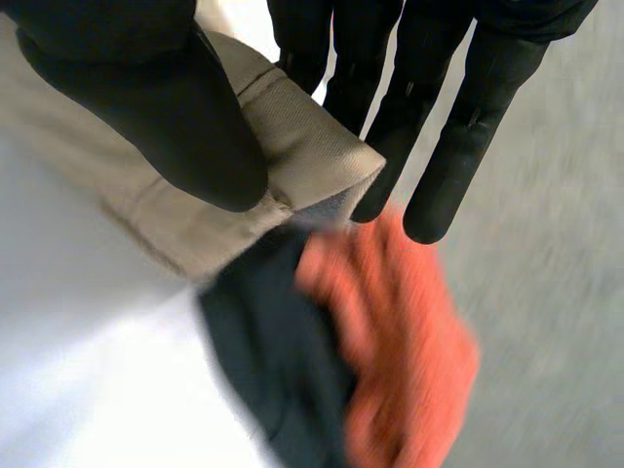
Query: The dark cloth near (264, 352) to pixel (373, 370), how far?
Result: 7.2 centimeters
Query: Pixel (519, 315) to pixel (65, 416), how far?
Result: 62.5 centimeters
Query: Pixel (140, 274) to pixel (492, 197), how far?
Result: 51.5 centimeters
